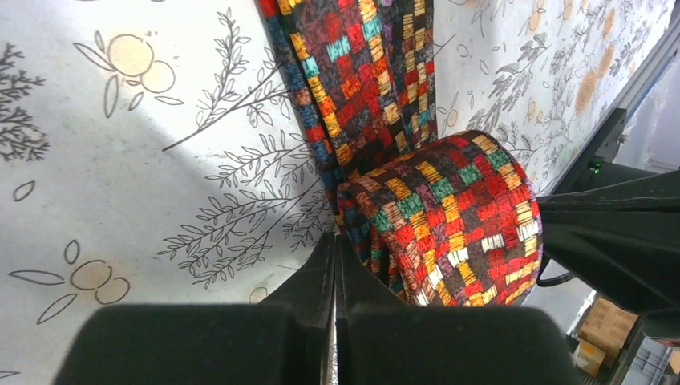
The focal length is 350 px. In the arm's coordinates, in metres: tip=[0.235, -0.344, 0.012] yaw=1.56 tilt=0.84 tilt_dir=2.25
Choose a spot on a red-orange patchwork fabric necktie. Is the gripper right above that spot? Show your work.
Red-orange patchwork fabric necktie: pixel (435, 208)
Where the gripper would land: (336, 239)
Gap right in the picture ≈ 0.008 m
Gap up in the picture ≈ 0.027 m
Picture right, in the arm's axes = (cos(yaw), sin(yaw)) = (cos(1.56), sin(1.56)) = (0.011, 1.000)
Picture up, in the arm's axes = (-sin(yaw), cos(yaw)) = (-1.000, 0.011)
Move = gap right * picture right + gap up * picture up = 0.008 * (0.011, 1.000) + 0.027 * (-1.000, 0.011) = (-0.027, 0.008) m
Goal = tip + move = (0.235, -0.344) + (-0.027, 0.008) = (0.208, -0.336) m
Length of the move = sqrt((-0.027)^2 + 0.008^2) = 0.028 m
Lined up (within 0.02 m)? 0.028 >= 0.02, so no
